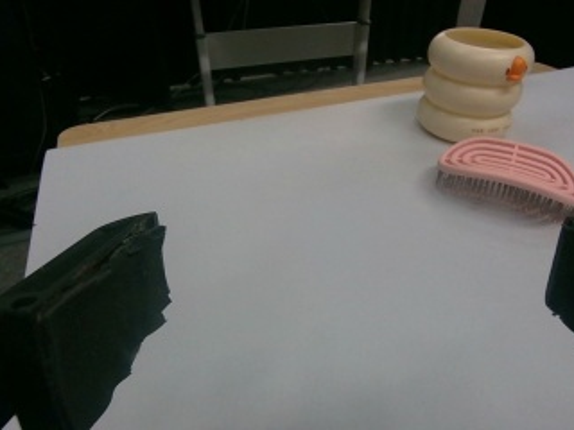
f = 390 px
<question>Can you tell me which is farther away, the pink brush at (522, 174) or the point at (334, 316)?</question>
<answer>the pink brush at (522, 174)</answer>
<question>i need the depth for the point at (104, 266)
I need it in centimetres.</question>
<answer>It's roughly 7.4 cm from the lens.</answer>
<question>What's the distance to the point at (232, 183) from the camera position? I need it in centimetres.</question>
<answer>35.5 cm or so.</answer>
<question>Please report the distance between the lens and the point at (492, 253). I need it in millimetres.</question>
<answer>About 277 mm.</answer>
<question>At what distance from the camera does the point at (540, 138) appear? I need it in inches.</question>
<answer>Roughly 16.3 in from the viewpoint.</answer>
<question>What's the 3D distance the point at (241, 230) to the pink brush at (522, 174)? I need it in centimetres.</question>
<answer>The distance is about 23.0 cm.</answer>
